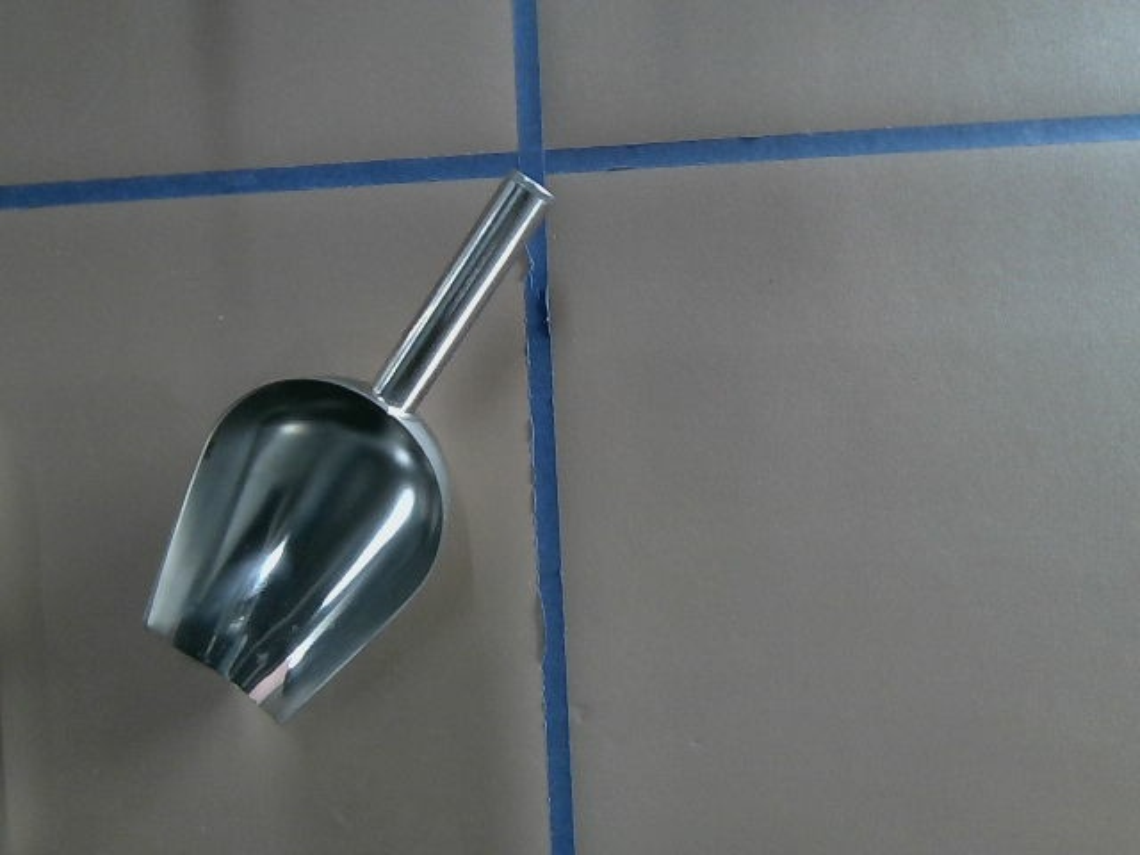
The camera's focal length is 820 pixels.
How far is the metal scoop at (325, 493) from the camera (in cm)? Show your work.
True size ≈ 22.7 cm
Endpoints: (205, 664), (543, 187)
Size in the image = sqrt((543 - 205)^2 + (664 - 187)^2) = 585 px
Distance from the camera = focal length * true size / size in the image = 820 * 22.7 / 585 = 31.8 cm
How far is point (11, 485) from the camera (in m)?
0.35
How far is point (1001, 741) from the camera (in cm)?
33.8
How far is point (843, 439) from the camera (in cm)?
33.7
